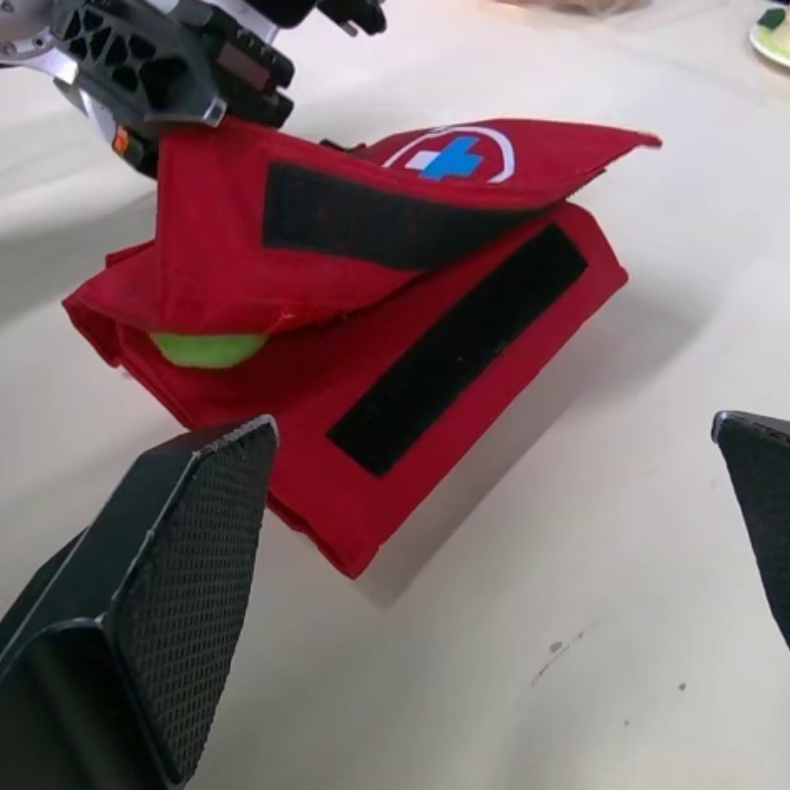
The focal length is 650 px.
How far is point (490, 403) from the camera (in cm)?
22.8
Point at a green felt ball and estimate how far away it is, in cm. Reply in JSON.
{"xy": [226, 351], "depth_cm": 21.8}
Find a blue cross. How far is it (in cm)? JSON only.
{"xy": [455, 162], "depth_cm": 24.5}
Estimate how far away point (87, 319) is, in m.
0.238
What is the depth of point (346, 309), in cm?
22.0
